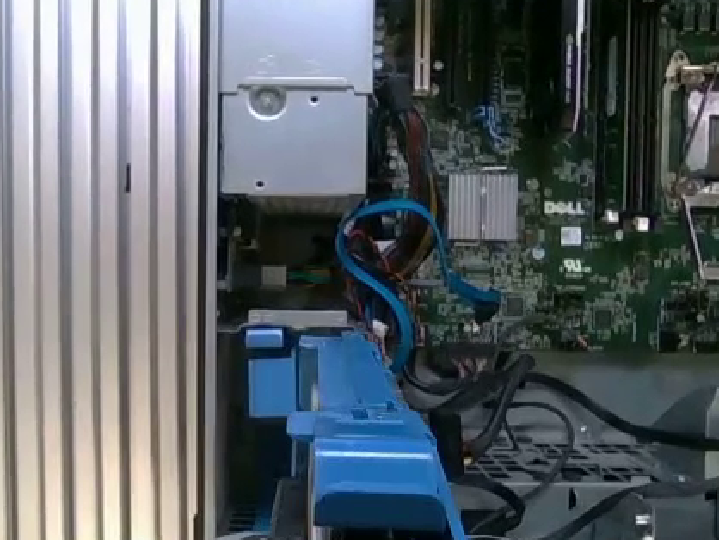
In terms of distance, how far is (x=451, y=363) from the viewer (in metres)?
0.45

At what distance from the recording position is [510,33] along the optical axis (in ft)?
1.47

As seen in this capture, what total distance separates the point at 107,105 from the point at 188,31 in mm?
73

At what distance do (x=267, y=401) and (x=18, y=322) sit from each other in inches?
9.13

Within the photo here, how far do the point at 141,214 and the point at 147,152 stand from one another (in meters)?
0.04

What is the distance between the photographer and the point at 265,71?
28.9 centimetres

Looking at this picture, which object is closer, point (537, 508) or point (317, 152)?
point (317, 152)

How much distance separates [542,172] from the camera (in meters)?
0.45

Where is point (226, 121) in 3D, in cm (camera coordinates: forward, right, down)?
(28.8, -5.7, -6.3)

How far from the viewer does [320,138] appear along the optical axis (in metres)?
0.29

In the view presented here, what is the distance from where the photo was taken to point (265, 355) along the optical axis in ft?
0.98

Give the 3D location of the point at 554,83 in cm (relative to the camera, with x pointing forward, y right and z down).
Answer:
(39.2, 10.7, -10.3)

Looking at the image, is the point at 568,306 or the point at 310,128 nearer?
the point at 310,128

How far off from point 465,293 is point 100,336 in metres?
0.25

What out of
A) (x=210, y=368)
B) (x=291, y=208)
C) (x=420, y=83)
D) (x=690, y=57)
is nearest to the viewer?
(x=210, y=368)

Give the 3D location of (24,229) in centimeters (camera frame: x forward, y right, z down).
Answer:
(43.5, -22.2, -2.7)

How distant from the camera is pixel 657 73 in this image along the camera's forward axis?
1.484ft

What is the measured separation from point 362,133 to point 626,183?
0.703 ft

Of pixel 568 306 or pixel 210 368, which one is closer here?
pixel 210 368

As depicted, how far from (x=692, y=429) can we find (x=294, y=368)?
0.23 metres

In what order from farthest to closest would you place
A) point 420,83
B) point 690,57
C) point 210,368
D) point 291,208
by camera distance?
point 690,57 → point 420,83 → point 291,208 → point 210,368

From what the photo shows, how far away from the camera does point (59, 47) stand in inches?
17.38

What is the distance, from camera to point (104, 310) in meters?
0.44
